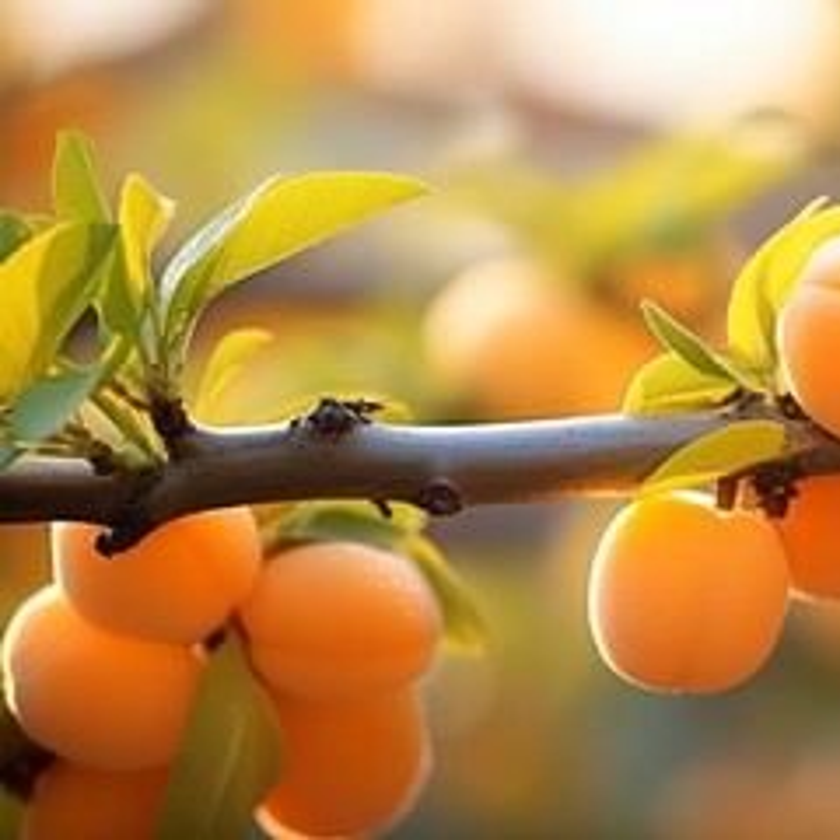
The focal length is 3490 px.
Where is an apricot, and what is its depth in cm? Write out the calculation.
Position in the image: (530, 344)
Edge pixels: (425, 320), (642, 365)
Size in pixels = sqrt((642 - 425)^2 + (365 - 320)^2) = 222 px
True size: about 4.6 cm
Distance = focal length * true size / size in pixels = 3490 * 4.6 / 222 = 72.3 cm
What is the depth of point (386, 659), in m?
0.461
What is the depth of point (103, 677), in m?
0.456
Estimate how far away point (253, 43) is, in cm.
96.0
